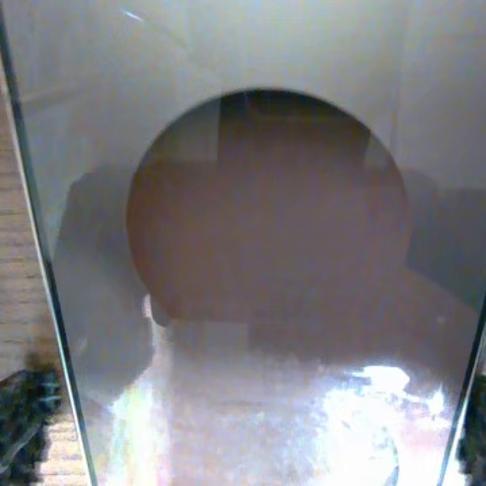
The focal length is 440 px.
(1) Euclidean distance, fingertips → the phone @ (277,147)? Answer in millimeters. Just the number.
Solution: 56
